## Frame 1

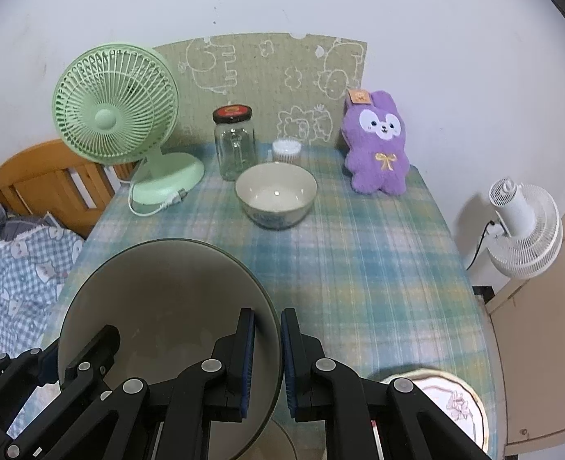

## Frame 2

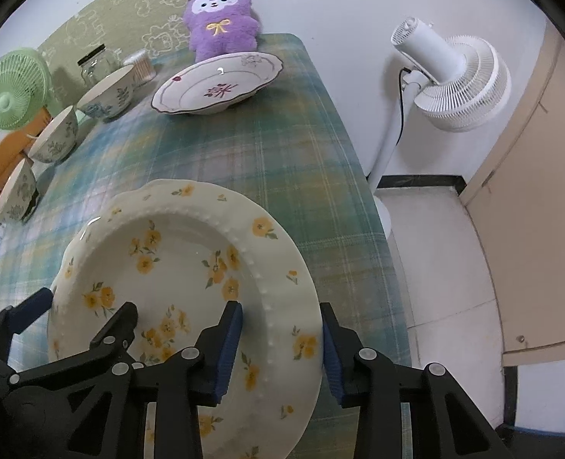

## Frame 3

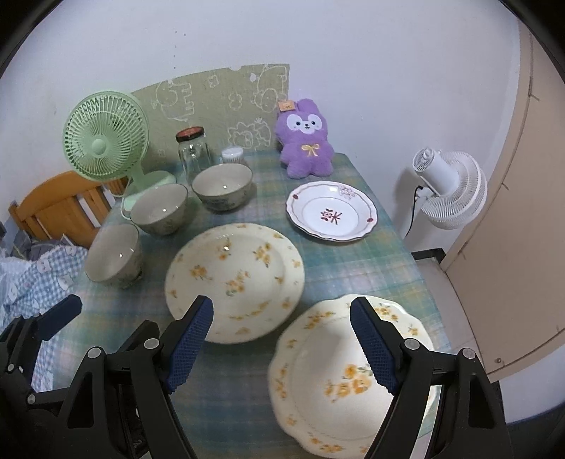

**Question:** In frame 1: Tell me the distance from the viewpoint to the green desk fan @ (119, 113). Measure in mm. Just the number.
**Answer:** 273

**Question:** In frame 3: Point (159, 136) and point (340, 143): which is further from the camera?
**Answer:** point (340, 143)

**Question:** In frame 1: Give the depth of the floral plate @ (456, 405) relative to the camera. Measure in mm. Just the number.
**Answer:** 178

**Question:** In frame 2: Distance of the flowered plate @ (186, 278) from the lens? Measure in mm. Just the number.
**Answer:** 136

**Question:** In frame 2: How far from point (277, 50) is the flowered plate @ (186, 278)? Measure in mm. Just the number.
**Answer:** 428

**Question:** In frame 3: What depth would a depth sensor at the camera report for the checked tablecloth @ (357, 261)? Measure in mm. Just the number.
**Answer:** 350

